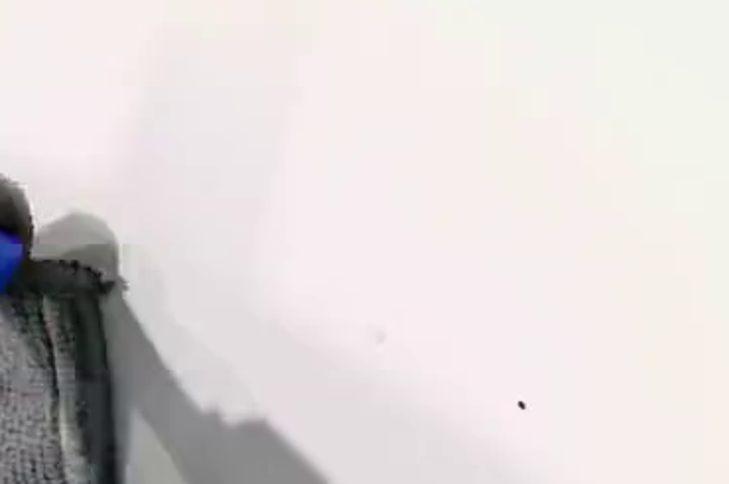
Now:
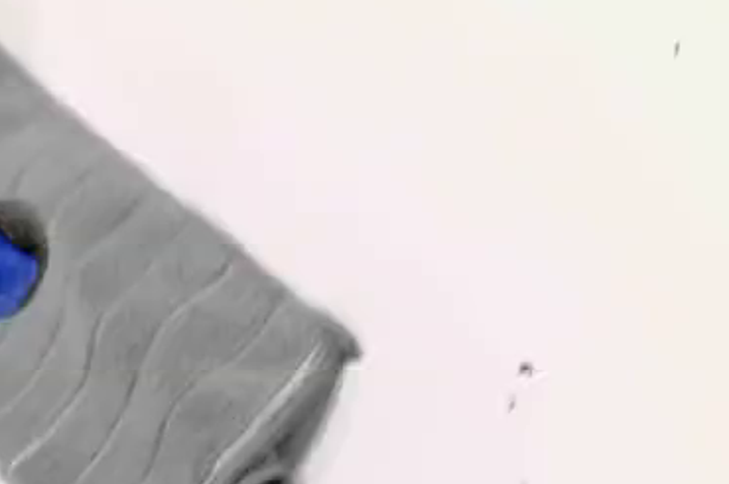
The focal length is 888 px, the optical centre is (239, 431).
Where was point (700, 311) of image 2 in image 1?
out of view
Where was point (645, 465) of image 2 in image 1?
out of view
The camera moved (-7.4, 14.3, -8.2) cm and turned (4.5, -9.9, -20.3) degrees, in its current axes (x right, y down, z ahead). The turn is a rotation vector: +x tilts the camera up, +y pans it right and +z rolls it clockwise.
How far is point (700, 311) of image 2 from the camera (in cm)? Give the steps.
Match in image 1: out of view, so can't triangulate
Depth by eye: about 19.1 cm
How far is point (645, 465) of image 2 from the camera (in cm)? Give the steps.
Match in image 1: out of view, so can't triangulate
Depth by eye: about 19.6 cm
